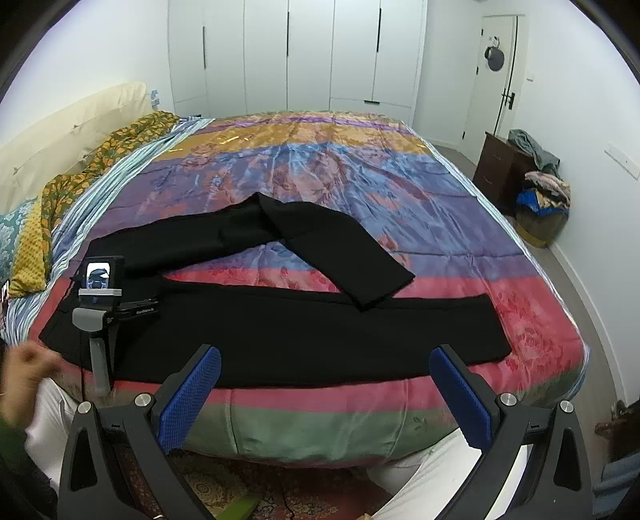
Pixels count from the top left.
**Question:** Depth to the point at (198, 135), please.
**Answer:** Roughly 107.4 centimetres from the viewpoint.

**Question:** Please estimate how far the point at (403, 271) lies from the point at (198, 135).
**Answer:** My estimate is 130.9 centimetres.

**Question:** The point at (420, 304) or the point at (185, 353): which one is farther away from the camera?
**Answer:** The point at (420, 304), by depth.

